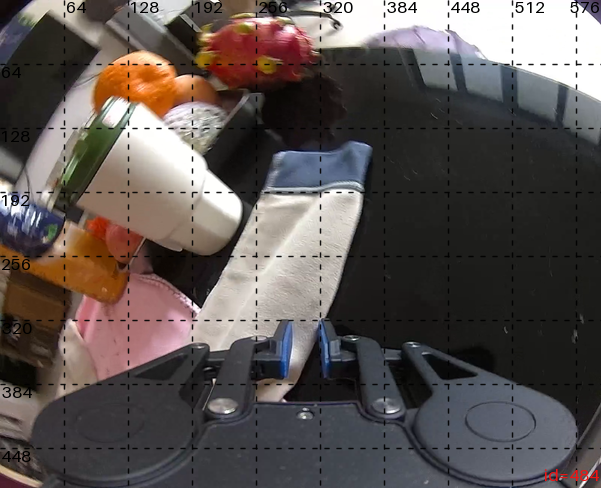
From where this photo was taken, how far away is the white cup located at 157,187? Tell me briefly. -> About 166 millimeters.
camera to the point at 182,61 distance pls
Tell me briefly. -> It's about 1527 millimeters away.
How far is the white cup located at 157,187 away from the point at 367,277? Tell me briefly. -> Somewhere around 149 millimeters.
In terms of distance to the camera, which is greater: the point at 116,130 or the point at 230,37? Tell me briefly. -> Probably the point at 230,37.
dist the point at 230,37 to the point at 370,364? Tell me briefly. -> Best guess: 322 millimeters.
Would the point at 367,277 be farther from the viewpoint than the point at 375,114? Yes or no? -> no
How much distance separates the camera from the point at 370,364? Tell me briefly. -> Somewhere near 77 millimeters.
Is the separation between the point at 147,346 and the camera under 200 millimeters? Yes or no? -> no
